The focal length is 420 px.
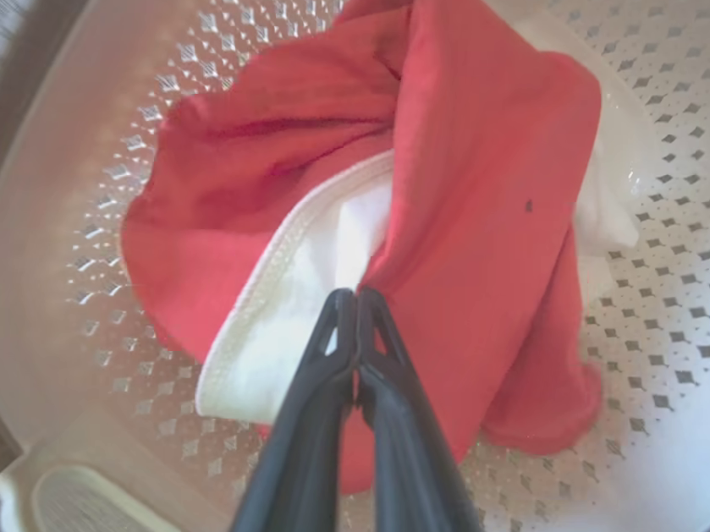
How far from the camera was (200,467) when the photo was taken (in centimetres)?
18.2

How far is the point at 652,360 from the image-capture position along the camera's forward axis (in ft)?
0.583

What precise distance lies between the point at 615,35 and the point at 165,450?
263 mm

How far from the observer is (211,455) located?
0.189 meters

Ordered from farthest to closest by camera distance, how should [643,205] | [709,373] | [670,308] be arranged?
[643,205] > [670,308] > [709,373]

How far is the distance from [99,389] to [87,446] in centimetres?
2.2

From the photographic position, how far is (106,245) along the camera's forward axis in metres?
0.159

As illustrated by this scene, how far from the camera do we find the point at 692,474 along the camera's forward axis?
0.138m

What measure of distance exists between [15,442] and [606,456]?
0.215 m

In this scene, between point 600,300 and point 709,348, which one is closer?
point 709,348

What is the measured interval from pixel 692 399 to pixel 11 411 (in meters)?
0.241

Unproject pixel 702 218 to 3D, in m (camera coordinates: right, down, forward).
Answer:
(0.162, -0.022, 0.185)

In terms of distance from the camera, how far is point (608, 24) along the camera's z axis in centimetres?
17.1

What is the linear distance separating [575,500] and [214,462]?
15.4 centimetres

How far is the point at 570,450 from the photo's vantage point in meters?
0.181

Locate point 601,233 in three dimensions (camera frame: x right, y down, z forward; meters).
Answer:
(0.132, -0.017, 0.217)

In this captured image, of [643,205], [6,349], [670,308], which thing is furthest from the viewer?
[643,205]

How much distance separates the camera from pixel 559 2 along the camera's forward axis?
17.8 cm

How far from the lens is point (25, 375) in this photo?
0.140 m

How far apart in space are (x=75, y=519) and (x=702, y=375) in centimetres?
39.9

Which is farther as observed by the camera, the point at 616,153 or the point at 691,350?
the point at 616,153

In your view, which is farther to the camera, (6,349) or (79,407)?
(79,407)

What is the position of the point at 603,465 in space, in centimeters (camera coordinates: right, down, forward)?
(10.2, 8.2, 16.7)
